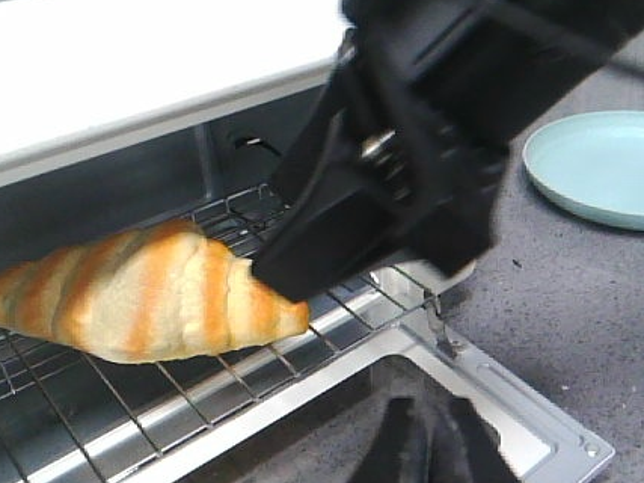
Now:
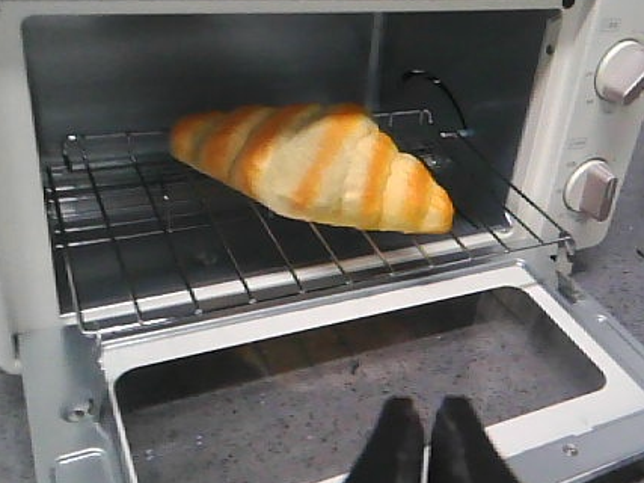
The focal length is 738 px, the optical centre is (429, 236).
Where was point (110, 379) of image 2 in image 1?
out of view
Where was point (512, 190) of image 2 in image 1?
hidden
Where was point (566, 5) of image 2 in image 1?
hidden
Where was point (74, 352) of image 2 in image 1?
out of view
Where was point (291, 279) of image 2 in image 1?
[156, 421]
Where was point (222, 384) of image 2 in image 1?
out of view
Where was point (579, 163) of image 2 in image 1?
hidden
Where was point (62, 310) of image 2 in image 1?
out of view
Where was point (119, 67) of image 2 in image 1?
out of view
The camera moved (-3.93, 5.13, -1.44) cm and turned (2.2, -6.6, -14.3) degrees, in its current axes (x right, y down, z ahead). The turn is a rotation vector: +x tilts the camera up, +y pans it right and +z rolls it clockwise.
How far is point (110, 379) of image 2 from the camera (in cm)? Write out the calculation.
In image 1: out of view, so can't triangulate
Depth by eye ≈ 31.9 cm
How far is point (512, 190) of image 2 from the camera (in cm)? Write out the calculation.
In image 1: hidden, so can't triangulate
Depth by eye ≈ 46.2 cm
